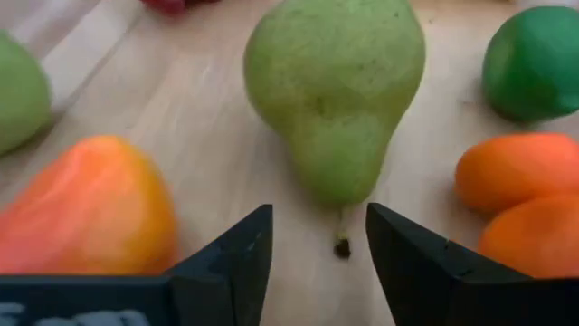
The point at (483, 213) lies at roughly 12.4 cm from the camera.
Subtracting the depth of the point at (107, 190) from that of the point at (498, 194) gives 2.1 cm.
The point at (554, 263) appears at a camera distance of 8.1 cm.
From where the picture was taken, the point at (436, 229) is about 13.5 cm away.
